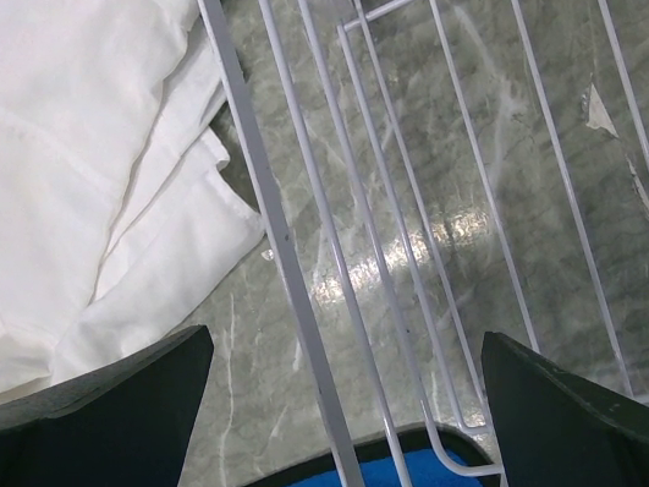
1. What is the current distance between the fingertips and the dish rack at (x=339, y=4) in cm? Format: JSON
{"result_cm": 18.2}
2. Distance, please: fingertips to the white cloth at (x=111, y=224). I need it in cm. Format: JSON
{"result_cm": 20.2}
